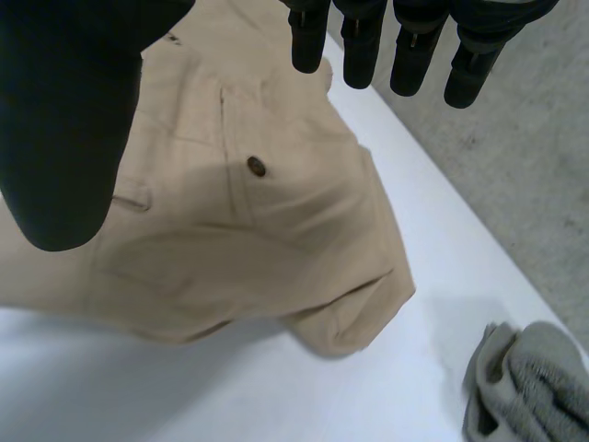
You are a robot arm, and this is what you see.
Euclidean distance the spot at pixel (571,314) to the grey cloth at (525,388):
41.2 centimeters.
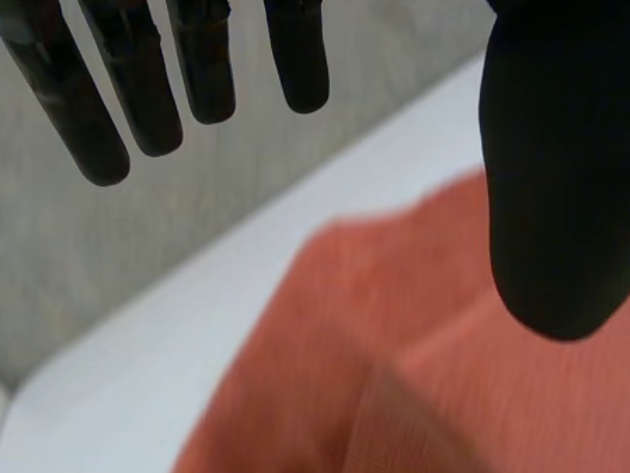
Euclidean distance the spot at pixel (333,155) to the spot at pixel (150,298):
26.6 centimeters.
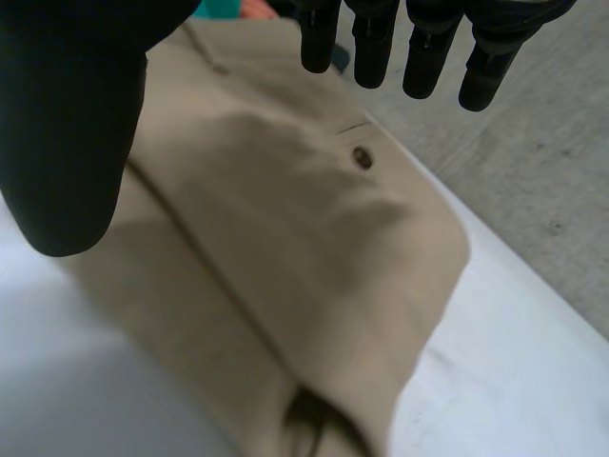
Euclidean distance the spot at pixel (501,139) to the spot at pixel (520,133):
3.0 centimeters.
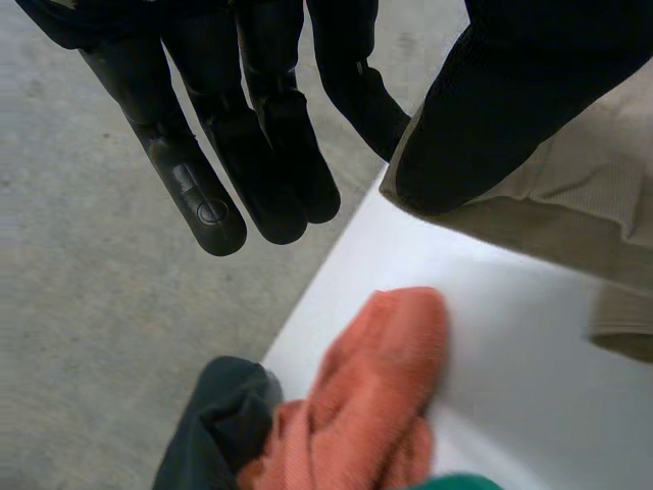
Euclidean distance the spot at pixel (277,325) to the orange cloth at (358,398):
35.4 centimeters.
